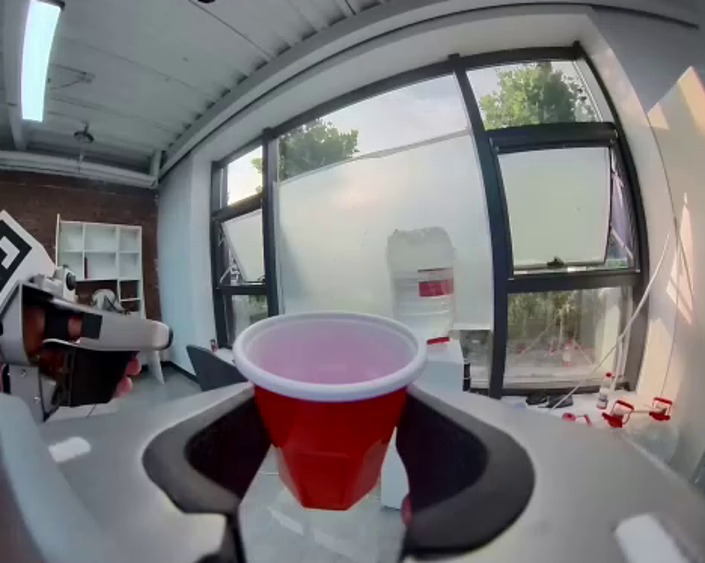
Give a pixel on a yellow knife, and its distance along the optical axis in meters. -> can't see any yellow knife
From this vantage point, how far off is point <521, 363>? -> approx. 1.23 metres
